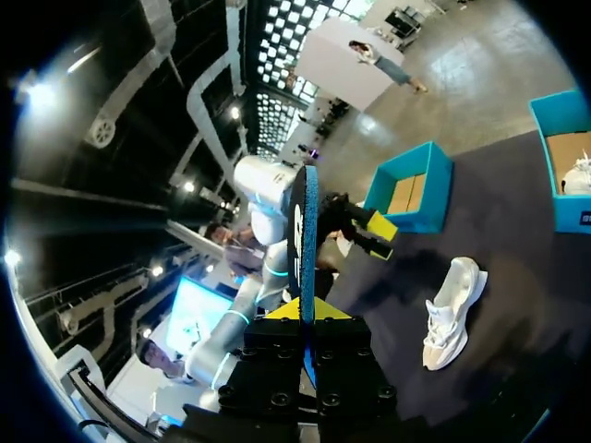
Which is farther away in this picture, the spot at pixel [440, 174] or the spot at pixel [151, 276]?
the spot at pixel [151, 276]
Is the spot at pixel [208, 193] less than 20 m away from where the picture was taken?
yes
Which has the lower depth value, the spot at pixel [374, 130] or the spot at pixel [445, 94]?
the spot at pixel [445, 94]
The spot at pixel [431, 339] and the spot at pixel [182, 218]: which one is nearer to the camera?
the spot at pixel [431, 339]
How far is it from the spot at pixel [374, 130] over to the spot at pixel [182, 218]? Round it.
7.4 m
